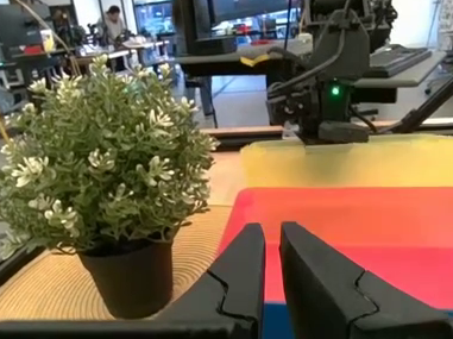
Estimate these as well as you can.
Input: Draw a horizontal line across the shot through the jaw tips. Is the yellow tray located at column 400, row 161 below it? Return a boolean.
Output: False
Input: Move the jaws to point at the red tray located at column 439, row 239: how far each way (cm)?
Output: 20.3cm to the right; 15.0cm down
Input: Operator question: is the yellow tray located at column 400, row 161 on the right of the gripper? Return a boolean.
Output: True
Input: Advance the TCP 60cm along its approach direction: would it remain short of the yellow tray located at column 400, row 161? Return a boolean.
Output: False
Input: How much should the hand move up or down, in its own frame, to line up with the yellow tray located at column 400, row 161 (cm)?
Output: 8.7cm down
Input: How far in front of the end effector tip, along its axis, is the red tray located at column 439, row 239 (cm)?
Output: 25.2cm
